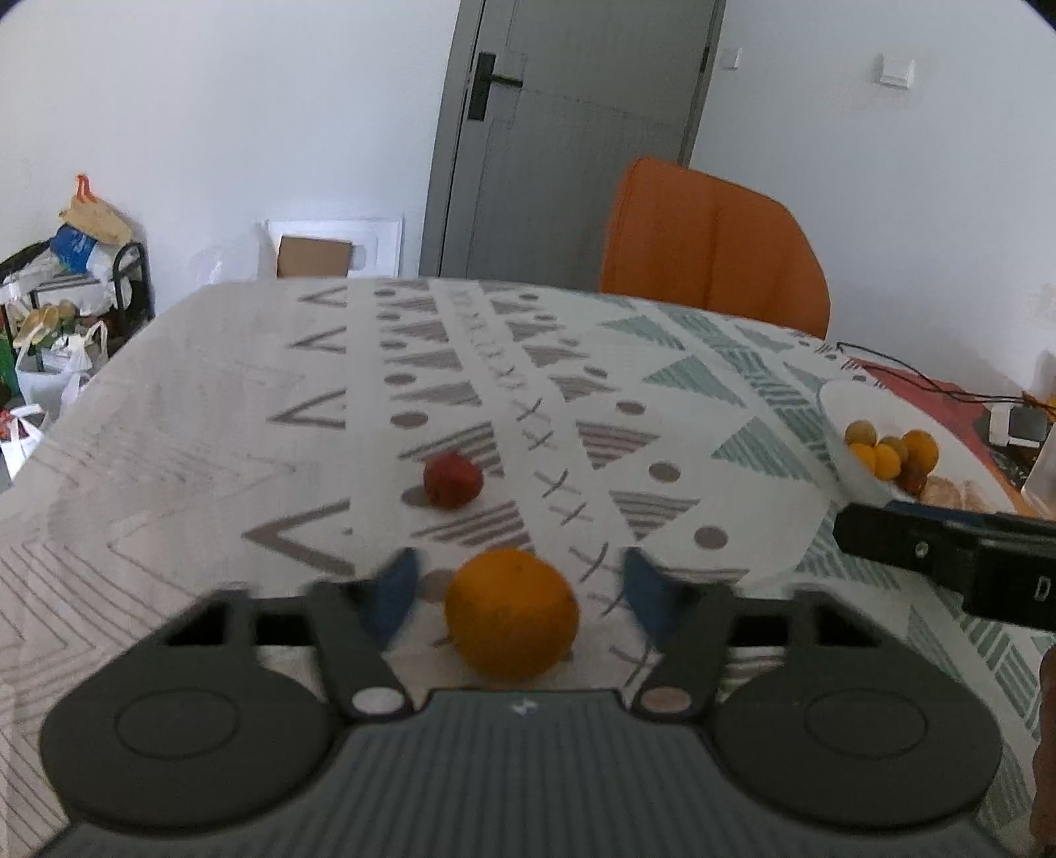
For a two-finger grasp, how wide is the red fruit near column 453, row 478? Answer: About 2.5 cm.
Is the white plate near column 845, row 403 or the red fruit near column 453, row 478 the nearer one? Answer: The red fruit.
